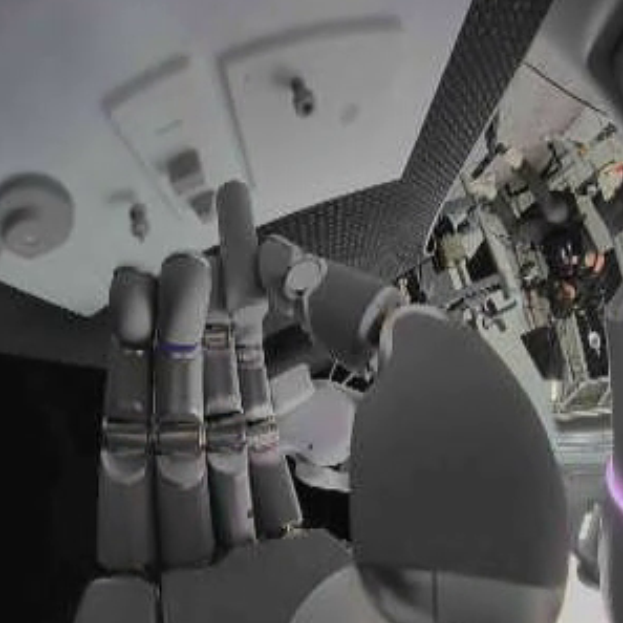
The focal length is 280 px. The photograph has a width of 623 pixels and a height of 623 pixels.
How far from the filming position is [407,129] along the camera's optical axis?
0.241m

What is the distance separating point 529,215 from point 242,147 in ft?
7.593

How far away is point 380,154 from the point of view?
26.3cm

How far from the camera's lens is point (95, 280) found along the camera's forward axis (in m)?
0.234

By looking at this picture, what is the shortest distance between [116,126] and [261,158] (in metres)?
0.109

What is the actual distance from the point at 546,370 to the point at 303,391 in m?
2.939

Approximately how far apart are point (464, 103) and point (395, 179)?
4.05 inches

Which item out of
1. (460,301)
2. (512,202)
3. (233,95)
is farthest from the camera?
(512,202)

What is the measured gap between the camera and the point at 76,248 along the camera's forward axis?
0.189 meters

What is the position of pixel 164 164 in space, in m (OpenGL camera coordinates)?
(-0.103, 0.088, -0.180)

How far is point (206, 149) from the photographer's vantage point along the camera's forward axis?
18.8cm

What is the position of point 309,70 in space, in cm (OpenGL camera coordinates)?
(-0.1, 12.5, -16.2)

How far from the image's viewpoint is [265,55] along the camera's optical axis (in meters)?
0.145

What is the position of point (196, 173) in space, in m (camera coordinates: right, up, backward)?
(-0.073, 0.074, -0.168)

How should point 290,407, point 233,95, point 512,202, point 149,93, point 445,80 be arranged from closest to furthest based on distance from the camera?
1. point 149,93
2. point 233,95
3. point 445,80
4. point 290,407
5. point 512,202

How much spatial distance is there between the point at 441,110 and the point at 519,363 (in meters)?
3.344

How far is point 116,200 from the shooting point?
0.181m

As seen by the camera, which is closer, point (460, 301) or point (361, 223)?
point (361, 223)

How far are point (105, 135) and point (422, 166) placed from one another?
1.011 ft

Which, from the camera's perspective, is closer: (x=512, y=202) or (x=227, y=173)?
(x=227, y=173)

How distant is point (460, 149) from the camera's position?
0.974ft

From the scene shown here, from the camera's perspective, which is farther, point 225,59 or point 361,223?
point 361,223

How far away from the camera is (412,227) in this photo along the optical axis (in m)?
0.445
